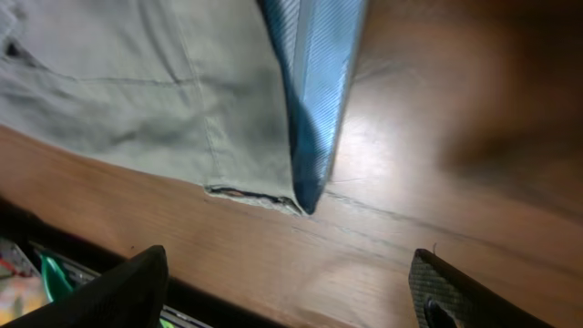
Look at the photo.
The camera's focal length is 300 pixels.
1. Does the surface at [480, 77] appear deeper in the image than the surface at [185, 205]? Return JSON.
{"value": false}
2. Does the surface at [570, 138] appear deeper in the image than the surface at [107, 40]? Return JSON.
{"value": false}
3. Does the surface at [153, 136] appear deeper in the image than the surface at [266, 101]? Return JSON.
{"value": true}
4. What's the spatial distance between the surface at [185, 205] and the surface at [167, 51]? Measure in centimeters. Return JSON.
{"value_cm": 10.0}
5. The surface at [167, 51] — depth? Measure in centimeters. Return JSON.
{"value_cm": 12.0}
